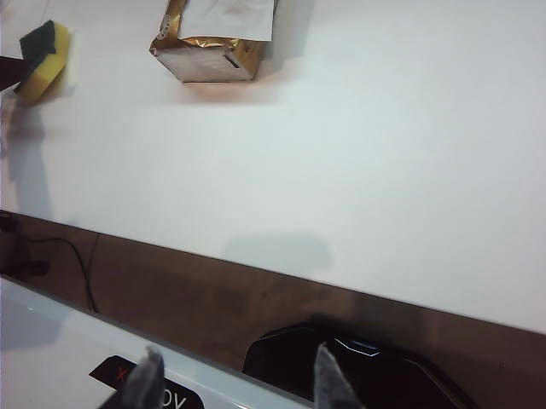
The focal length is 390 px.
Question: How far forward until the jaws are level with the gold tissue pack near (196, 59)? Reply in plain English.
Answer: Along the tool axis, the gold tissue pack near (196, 59) sits beyond the tool tip by 32 cm.

Question: Compared with the jaws, is the gold tissue pack near (196, 59) on the left or the right? Reply in plain English.
Answer: The lateral correction needed for the gold tissue pack near (196, 59) is to the left.

